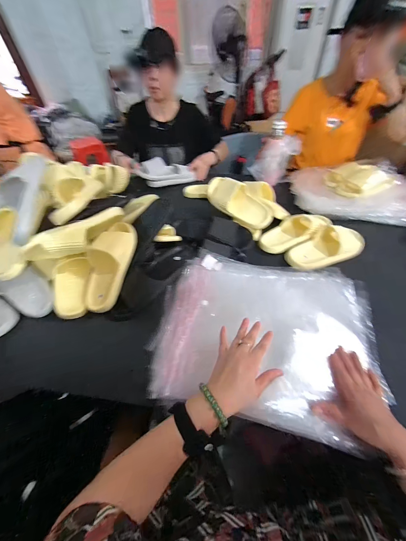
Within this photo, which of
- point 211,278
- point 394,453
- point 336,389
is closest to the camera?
point 394,453

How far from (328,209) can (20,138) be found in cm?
157.9

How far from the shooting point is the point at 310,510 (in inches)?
17.47

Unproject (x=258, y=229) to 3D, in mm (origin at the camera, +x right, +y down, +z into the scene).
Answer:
(185, -136, 719)

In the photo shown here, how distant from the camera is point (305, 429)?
1.205ft

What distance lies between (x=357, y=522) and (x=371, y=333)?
0.349 m

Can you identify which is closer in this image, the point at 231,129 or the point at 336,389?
the point at 336,389

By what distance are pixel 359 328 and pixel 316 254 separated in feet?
0.783

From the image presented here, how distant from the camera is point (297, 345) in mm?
474

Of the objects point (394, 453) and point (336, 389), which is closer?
point (394, 453)

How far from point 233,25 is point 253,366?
2810mm

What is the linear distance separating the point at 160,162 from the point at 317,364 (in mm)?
947

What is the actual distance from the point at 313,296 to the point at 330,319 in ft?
0.207

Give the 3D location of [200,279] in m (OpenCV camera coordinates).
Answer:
(-0.006, 0.024, 0.550)

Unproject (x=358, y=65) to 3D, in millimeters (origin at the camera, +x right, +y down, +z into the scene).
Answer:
(570, -751, 787)

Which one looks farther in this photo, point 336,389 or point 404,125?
point 404,125

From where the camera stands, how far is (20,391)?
22.28 inches

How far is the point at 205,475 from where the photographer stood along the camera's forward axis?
484mm

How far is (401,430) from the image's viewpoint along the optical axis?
0.325 m

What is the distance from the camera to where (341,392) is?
0.382m

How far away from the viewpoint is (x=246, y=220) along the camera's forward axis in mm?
706

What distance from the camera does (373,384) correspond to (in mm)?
400

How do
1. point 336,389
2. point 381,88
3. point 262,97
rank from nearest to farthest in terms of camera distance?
point 336,389 < point 381,88 < point 262,97
